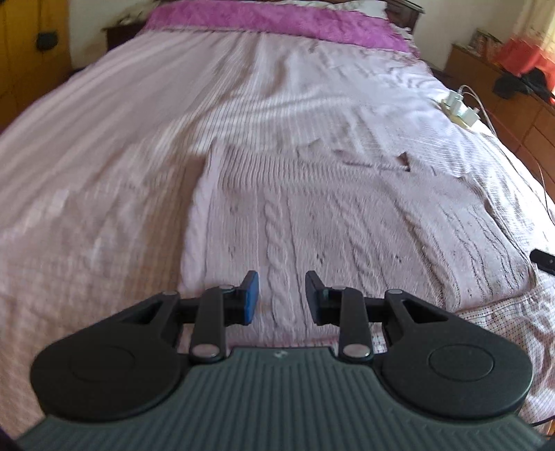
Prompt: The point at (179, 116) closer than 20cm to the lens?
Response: no

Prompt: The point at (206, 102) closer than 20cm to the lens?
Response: no

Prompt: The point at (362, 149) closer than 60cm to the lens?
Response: yes

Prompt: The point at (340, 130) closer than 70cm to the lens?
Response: yes

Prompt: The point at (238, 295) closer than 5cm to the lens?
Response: no

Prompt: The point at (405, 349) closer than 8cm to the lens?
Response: yes

